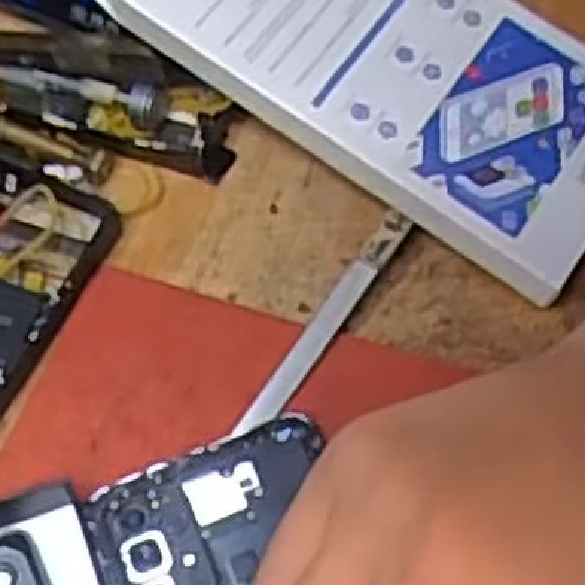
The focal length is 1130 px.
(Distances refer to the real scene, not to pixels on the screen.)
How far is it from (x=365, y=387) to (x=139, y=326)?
0.081 m

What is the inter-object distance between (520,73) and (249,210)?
0.346ft

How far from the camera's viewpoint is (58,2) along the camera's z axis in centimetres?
41.2

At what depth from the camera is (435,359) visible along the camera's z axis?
0.377 meters

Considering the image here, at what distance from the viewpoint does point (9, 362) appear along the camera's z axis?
0.371 meters

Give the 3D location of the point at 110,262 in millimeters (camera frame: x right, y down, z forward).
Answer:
(-65, -10, 404)

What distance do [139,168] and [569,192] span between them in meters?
0.155

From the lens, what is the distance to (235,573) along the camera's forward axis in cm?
32.9

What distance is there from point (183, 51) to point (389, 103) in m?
0.071

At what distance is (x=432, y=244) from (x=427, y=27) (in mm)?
75

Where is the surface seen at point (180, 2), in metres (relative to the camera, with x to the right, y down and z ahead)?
(-0.037, -0.095, 0.382)

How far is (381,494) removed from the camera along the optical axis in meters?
0.212

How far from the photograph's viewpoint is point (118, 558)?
33.5 centimetres

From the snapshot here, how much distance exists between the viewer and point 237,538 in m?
0.335

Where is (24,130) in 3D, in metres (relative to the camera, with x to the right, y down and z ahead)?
(-0.099, -0.059, 0.421)

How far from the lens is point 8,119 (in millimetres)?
421

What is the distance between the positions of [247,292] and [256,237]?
0.023 m

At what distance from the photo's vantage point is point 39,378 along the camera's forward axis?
0.379 meters
